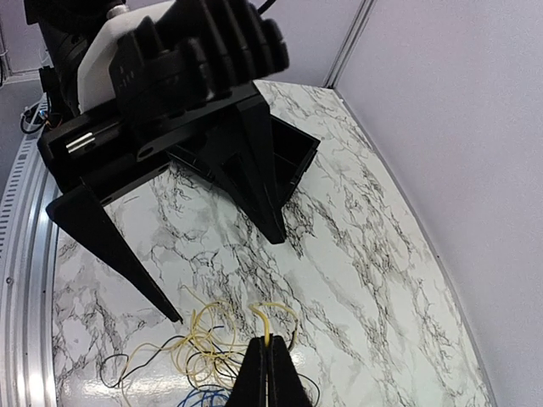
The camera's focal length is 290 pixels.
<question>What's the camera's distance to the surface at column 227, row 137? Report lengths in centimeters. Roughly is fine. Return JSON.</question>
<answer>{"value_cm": 15}</answer>
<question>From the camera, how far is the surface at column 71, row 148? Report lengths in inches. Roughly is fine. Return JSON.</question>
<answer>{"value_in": 4}</answer>
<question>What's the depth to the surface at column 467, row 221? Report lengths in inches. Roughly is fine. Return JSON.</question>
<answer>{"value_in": 20}</answer>
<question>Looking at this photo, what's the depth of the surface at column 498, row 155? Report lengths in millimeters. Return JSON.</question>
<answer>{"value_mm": 430}</answer>
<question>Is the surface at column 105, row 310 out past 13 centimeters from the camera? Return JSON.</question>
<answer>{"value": true}</answer>
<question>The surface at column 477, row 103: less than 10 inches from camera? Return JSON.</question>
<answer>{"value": false}</answer>
